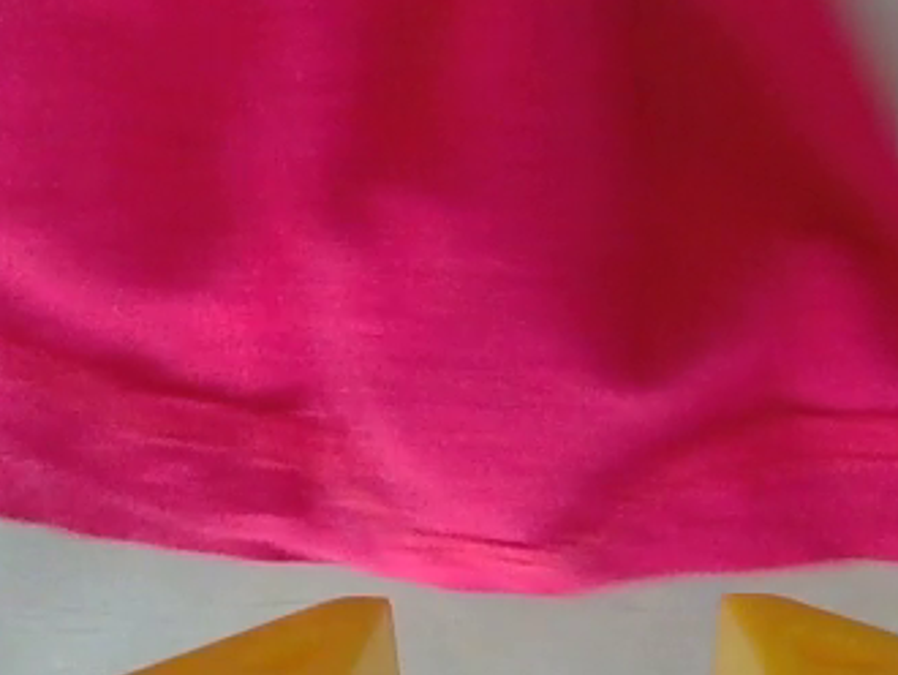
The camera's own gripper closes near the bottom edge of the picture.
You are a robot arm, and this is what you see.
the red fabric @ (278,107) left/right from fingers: left by 39mm
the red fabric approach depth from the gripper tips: 80mm
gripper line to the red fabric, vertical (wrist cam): up by 23mm
